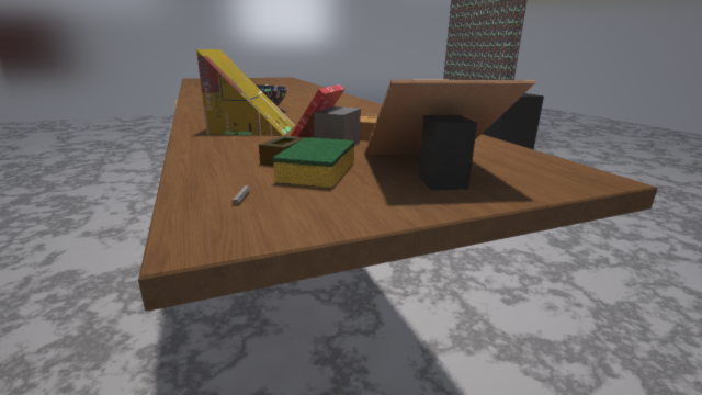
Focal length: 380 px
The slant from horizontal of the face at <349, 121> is 90°.
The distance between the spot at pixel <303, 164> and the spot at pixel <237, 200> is 87 mm.
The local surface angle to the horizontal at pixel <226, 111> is 90°.
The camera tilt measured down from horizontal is 21°.
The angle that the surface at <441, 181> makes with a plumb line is 0°.
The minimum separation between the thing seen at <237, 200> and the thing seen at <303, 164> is 37 mm.
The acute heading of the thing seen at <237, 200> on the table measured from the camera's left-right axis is 88°.
